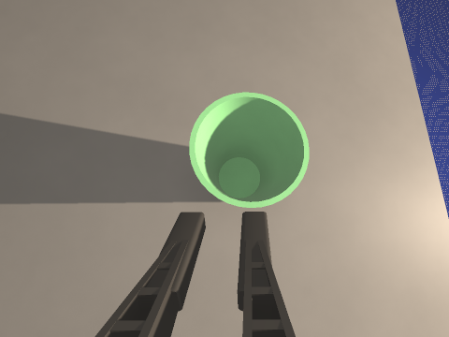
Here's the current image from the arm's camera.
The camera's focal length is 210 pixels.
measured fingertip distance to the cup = 10.4 cm
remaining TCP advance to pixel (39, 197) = 8.0 cm
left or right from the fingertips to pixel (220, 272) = left
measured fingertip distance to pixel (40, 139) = 21.0 cm
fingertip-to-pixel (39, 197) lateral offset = left 16.9 cm
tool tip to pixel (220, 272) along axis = 5.5 cm
